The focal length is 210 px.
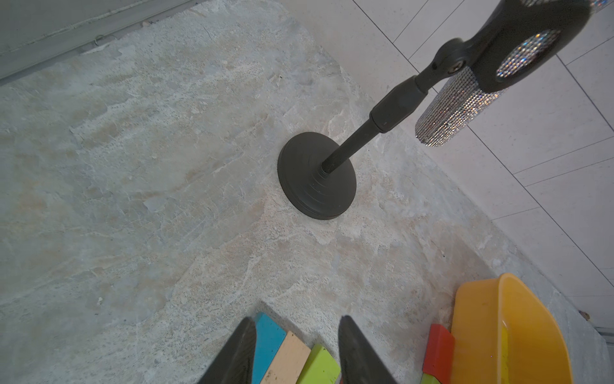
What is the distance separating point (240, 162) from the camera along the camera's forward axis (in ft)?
0.788

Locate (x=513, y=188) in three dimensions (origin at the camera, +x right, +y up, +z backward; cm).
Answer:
(41.4, 2.2, -41.1)

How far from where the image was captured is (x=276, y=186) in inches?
9.86

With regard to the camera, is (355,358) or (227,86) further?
(227,86)

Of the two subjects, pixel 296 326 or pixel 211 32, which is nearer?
pixel 296 326

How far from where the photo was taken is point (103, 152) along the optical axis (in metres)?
0.187

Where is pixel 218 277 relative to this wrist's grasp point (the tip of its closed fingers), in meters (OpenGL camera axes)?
(-0.073, -0.014, -0.100)

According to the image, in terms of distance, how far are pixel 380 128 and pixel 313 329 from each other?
192mm

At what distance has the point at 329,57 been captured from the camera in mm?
377

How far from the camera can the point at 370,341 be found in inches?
9.53

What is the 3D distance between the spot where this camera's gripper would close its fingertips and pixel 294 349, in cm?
12.2

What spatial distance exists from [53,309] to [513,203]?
26.13 inches

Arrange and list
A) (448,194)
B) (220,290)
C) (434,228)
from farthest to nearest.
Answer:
(448,194), (434,228), (220,290)

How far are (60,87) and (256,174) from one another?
0.182 metres

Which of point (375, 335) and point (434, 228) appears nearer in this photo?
point (375, 335)

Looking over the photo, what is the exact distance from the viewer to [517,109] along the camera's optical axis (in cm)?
33.0

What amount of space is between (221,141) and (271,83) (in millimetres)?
118

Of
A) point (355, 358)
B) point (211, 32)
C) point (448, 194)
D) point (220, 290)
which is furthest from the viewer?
point (448, 194)

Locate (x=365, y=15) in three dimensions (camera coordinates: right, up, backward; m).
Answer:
(0.106, 0.274, -0.339)

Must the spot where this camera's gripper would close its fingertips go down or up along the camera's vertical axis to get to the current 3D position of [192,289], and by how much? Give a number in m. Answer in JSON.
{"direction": "down", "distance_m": 0.020}

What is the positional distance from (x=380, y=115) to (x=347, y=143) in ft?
0.156

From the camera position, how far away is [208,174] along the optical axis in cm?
22.1

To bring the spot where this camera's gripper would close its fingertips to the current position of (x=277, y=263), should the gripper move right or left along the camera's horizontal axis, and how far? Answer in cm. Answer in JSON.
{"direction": "left", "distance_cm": 2.2}

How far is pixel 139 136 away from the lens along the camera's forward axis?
203mm

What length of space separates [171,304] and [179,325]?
0.017 meters

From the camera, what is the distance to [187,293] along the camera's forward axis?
18.2cm

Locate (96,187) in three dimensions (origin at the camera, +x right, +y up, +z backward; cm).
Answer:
(-16.6, 1.1, -17.7)
